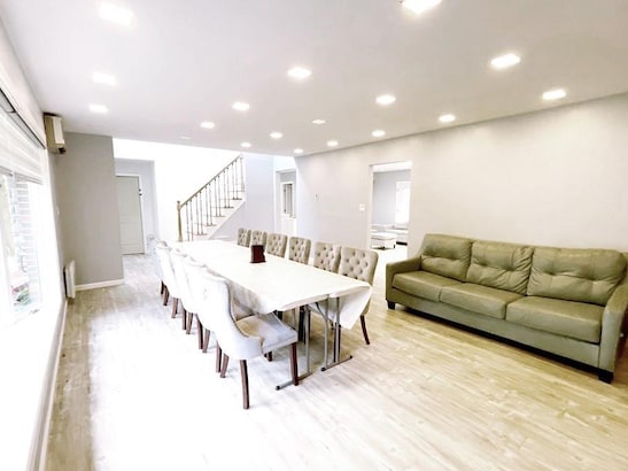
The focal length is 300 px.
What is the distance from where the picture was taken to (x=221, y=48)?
6.78 feet

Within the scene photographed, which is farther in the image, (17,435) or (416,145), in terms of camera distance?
(416,145)

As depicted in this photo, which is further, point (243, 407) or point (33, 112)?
point (33, 112)

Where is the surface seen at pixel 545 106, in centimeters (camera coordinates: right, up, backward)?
(255, 142, -334)

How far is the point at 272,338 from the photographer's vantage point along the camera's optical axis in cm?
231

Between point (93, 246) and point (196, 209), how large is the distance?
111 inches

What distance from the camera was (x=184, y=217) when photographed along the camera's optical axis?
746cm

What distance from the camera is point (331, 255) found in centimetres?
355

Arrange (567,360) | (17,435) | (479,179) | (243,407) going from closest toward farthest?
(17,435) → (243,407) → (567,360) → (479,179)

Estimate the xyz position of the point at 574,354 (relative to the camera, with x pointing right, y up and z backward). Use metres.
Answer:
(2.24, -1.02, -2.58)

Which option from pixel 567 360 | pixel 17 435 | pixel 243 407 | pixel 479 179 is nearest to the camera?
pixel 17 435

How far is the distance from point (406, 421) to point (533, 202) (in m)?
3.03

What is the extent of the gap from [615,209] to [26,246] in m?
5.99

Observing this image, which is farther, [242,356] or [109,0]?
[242,356]

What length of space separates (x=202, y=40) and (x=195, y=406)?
2493mm

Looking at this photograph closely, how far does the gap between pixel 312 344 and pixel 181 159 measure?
648 centimetres

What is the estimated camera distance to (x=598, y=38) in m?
1.93

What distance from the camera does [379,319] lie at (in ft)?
12.2

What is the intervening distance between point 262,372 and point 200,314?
0.74 m

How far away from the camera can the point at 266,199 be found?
8149mm

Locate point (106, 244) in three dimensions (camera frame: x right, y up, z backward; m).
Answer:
(-3.49, -0.15, -5.05)

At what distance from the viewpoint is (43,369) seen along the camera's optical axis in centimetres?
189

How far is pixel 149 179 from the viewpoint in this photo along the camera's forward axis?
26.0 ft
